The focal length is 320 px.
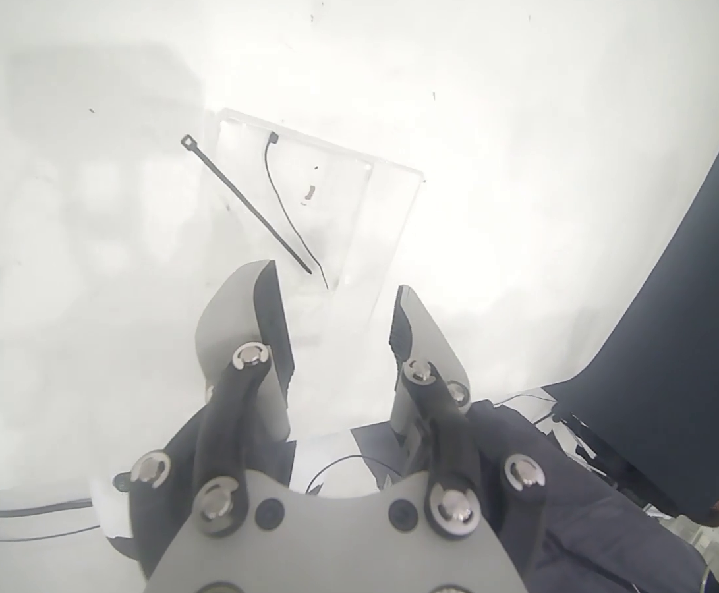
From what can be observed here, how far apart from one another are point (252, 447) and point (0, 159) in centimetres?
15.2

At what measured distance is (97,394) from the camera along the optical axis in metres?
0.17

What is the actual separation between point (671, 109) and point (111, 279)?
1.557 feet

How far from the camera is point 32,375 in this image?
147 mm

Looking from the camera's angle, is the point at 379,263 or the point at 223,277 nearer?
the point at 223,277

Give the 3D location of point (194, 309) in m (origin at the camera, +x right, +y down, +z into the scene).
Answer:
(-0.094, 0.007, 0.173)

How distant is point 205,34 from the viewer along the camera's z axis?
0.395ft

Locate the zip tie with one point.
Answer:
(247,206)

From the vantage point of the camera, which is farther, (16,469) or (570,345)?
(570,345)

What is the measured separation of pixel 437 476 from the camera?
6.2 centimetres

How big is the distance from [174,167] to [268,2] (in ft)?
0.27

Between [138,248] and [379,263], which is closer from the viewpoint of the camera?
[138,248]

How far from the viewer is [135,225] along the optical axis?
0.461 ft

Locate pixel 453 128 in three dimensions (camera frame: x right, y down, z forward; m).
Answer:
(0.057, -0.103, 0.194)

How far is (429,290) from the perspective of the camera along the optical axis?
0.26 meters

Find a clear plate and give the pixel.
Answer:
(385, 211)

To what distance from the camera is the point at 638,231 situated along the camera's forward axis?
1.212 ft

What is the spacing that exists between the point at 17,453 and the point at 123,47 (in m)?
0.23

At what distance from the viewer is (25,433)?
0.518 ft
